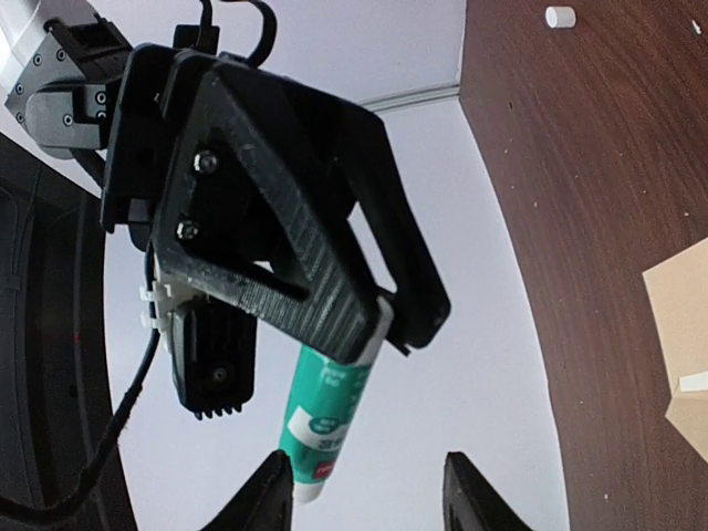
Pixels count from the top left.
Question: From the camera's view, which side of the small white cap at column 559, row 17 faces away from the envelope, right or left, so a sideways reach there won't hit the envelope?
Answer: left

Question: Should someone behind the camera, looking the same way, grab the small white cap at column 559, row 17 with their left or right hand to avoid reaching across their body?
Answer: right

Question: If rows were numbered upward starting from the bottom edge, which of the small white cap at column 559, row 17 or the envelope would be in a lower-numbered row?
Answer: the envelope

Question: Suppose the lens faces north horizontally: is the envelope more to the west or east of the image centre?
Answer: east

Question: With scissors working up from the picture's bottom, which of the small white cap at column 559, row 17 or the envelope do they reach first?
Answer: the envelope

